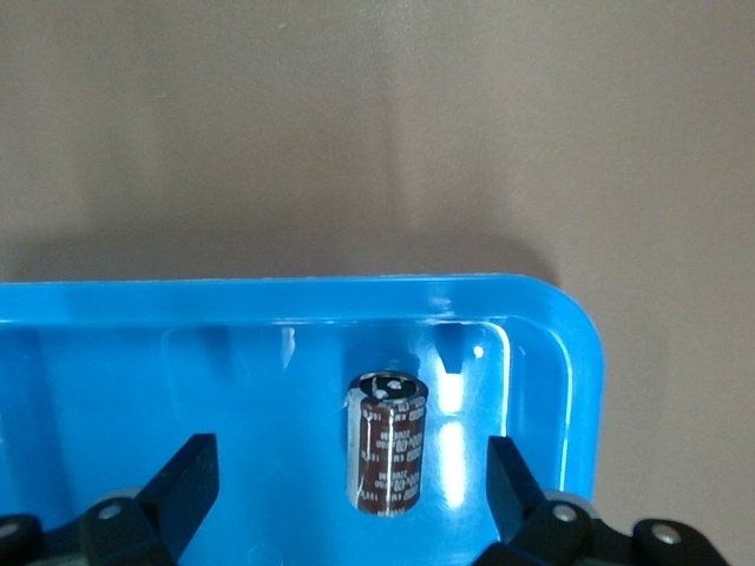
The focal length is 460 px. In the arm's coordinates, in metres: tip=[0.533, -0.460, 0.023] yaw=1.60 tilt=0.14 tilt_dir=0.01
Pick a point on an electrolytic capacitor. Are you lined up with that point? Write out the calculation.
Electrolytic capacitor: at (383, 441)
Going straight down, the gripper lands at: (352, 460)
Offset right in the image ≈ 0.011 m
Offset up in the image ≈ 0.009 m
Image right, in the arm's axes = (cos(yaw), sin(yaw)) = (cos(1.60), sin(1.60)) = (-0.029, 1.000)
Image up, in the arm's axes = (-sin(yaw), cos(yaw)) = (-1.000, -0.029)
Move = offset right · image right + offset up · image up = 0.011 · (-0.029, 1.000) + 0.009 · (-1.000, -0.029) = (-0.009, 0.011) m
Goal = tip + move = (0.533, -0.460) + (-0.009, 0.011) = (0.524, -0.449) m
Length of the move = √((-0.009)² + 0.011²) = 0.014 m
Lined up (within 0.02 m)? 0.014 < 0.02, so yes
